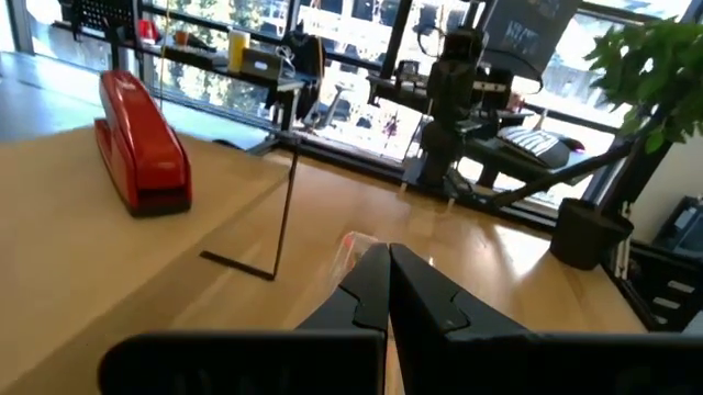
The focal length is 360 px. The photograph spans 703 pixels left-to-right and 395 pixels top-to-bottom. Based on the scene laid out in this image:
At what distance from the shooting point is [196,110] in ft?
10.971

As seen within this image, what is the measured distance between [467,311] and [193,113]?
144.13 inches

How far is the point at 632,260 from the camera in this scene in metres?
0.729

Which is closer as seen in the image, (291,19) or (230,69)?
(230,69)

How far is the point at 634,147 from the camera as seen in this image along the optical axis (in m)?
0.636

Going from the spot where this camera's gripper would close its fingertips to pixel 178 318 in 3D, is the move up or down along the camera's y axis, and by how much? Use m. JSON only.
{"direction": "down", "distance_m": 0.094}

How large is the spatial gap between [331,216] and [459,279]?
22.6 cm

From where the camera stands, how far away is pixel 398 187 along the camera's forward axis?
2.607 feet

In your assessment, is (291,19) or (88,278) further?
(291,19)

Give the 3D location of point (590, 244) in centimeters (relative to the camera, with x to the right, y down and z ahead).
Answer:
(40.6, 7.5, 60.6)

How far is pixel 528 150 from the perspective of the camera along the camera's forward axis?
1008 mm

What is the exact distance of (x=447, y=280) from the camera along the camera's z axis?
0.078 meters

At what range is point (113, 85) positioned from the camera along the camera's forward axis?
0.281 m

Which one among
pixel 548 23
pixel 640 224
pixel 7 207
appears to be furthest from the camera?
pixel 640 224

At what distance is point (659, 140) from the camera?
57.0cm

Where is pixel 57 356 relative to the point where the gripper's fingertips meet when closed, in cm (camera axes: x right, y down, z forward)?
(-12.9, 4.3, 3.1)

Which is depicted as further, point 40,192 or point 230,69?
point 230,69

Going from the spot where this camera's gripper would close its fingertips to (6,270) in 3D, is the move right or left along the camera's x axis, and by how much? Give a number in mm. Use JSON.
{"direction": "left", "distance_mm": 176}

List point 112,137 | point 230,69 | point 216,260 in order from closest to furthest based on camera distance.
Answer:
point 112,137, point 216,260, point 230,69

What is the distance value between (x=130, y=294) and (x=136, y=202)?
0.243 feet

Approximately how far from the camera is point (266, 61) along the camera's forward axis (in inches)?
72.18

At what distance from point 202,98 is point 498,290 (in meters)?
3.450

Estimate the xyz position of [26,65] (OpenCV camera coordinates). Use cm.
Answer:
(-279.0, -115.6, 299.9)

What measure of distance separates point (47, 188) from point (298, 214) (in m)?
0.360

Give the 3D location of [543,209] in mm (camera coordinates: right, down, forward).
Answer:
(440, 19, 824)

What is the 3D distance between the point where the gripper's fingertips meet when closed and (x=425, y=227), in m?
0.548

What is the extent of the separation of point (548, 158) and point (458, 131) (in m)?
0.464
